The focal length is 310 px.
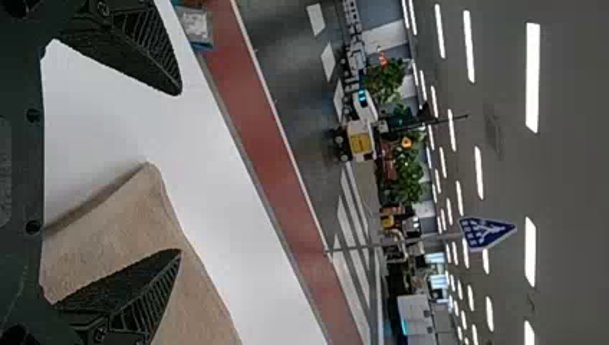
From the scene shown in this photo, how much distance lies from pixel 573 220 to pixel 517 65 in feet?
6.421

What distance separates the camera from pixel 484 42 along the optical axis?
4.860 m

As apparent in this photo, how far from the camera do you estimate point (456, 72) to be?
692.8 centimetres

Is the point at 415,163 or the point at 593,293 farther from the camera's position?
the point at 415,163

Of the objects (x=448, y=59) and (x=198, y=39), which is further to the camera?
(x=448, y=59)

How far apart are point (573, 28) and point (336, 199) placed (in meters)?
3.375

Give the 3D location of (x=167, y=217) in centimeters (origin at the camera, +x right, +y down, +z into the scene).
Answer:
(-14.4, 4.9, 32.5)

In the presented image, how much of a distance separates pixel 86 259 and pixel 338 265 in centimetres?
414.3

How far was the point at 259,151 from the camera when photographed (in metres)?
2.520

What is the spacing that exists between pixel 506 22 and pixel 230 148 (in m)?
4.753

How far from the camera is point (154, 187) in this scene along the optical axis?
314mm

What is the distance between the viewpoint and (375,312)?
6.023m

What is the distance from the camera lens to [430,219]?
1335.1 centimetres

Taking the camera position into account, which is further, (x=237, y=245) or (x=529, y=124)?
(x=529, y=124)

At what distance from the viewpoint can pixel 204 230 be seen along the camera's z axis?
38.0 cm

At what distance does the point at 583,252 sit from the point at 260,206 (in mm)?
4113

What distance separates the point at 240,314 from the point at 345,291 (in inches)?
163.56

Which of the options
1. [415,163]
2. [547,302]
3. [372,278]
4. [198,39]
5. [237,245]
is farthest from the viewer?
[415,163]

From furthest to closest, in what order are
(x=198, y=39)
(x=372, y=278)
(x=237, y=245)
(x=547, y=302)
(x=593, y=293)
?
(x=372, y=278), (x=547, y=302), (x=593, y=293), (x=198, y=39), (x=237, y=245)

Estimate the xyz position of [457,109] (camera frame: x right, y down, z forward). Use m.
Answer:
(3.712, -1.487, 7.524)

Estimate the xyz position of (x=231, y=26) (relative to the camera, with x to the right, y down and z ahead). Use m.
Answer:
(-0.594, -1.181, 2.530)

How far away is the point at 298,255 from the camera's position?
285.4 cm

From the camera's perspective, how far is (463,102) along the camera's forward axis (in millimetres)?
6893
